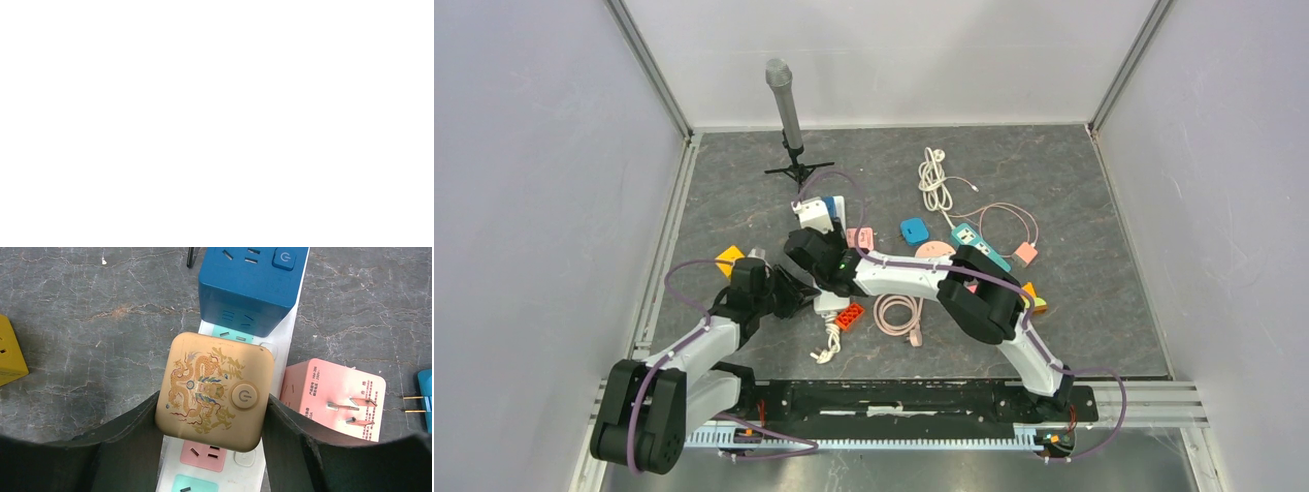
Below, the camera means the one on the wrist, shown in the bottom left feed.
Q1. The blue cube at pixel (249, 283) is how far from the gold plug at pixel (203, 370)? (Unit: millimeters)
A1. about 58 millimetres

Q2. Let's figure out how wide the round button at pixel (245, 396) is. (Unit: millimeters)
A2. about 13 millimetres

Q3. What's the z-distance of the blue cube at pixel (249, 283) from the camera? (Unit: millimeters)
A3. about 126 millimetres

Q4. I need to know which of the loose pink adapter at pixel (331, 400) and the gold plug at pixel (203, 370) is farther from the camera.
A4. the loose pink adapter

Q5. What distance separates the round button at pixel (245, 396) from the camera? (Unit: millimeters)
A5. about 108 millimetres

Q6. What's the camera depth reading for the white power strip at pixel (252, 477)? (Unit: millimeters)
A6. about 168 millimetres

